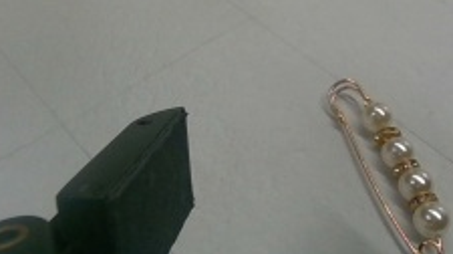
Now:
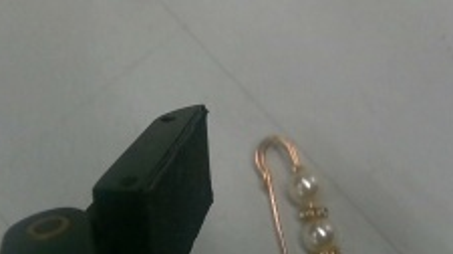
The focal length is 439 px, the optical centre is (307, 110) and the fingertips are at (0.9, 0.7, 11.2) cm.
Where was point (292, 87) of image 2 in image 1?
[351, 54]
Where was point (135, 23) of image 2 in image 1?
[209, 15]
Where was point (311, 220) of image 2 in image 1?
[388, 140]
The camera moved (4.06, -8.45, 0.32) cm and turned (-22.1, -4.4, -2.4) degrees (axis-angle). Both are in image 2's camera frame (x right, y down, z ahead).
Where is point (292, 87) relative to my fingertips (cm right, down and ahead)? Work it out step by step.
Same point in image 1: (351, 54)
Lens distortion: small
Without the rotation = (351, 54) rotated by (22.1, 4.4, 2.4) degrees = (401, -136)
Disparity in y = -136 - 87 = -223 px
Pixels from centre = -136 - 110 = -246 px
Depth = (focal length * move down - pixels from centre * move ahead) / disparity = (439 * (-8.45) - (-246) * 0.32) / (-223) = (-3709.55 - (-78.72)) / (-223) = -3630.83 / (-223) = 16.3 cm
Right of the camera = (x - centre x) * depth / focal length = (292 - 307) * 16.3 / 439 = -0.6 cm
Down from the camera = (y - centre y) * depth / focal length = (87 - 110) * 16.3 / 439 = -0.9 cm
From the fingertips = (right, down, depth) - fingertips = (-0.6, -0.9, 16.3) - (0.9, 0.7, 11.2) = (-1.5, -1.6, 5.1) cm
Would closing now pinch that exact spot? no
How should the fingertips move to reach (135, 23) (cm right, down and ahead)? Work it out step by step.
Same point in image 1: (209, 15)
Lens distortion: small
Without the rotation = (209, 15) rotated by (22.1, 4.4, 2.4) degrees = (238, -191)
Disparity in y = -191 - 23 = -214 px
Pixels from centre = -191 - 110 = -301 px
Depth = (focal length * move down - pixels from centre * move ahead) / disparity = (439 * (-8.45) - (-301) * 0.32) / (-214) = (-3709.55 - (-96.32)) / (-214) = -3613.23 / (-214) = 16.9 cm
Right of the camera = (x - centre x) * depth / focal length = (135 - 307) * 16.9 / 439 = -6.6 cm
Down from the camera = (y - centre y) * depth / focal length = (23 - 110) * 16.9 / 439 = -3.3 cm
From the fingertips = (right, down, depth) - fingertips = (-6.6, -3.3, 16.9) - (0.9, 0.7, 11.2) = (-7.5, -4.0, 5.7) cm
Would closing now pinch that exact spot? no
